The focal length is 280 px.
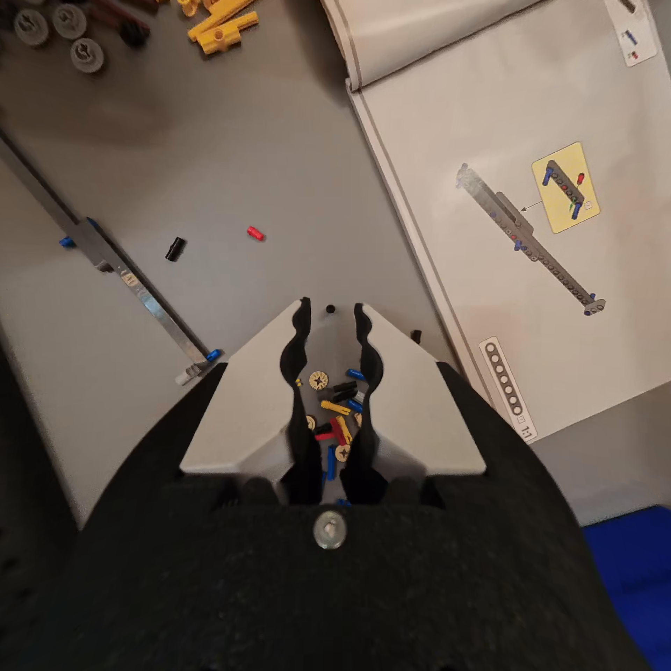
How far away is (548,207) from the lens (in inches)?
7.36

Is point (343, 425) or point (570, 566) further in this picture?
point (343, 425)

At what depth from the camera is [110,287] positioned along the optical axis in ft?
0.610

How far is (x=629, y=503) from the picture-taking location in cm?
21.2

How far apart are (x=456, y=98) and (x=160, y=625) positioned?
0.257 meters

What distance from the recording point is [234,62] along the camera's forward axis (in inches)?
6.98

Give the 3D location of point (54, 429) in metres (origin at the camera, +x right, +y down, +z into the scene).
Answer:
(-0.192, 0.064, 0.192)

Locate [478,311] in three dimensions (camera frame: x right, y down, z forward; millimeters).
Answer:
(98, -16, 192)

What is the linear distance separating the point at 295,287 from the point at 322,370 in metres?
0.060

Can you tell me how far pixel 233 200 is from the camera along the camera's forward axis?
0.184 m

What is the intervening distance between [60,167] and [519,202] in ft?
0.973

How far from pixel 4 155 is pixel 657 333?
17.33 inches

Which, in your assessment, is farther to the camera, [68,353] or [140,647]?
[68,353]

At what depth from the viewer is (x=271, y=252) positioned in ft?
0.617

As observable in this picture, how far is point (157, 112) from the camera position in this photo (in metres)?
0.178

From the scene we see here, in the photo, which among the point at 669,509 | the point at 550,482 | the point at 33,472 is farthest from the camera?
the point at 669,509

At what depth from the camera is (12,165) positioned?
17.2 cm
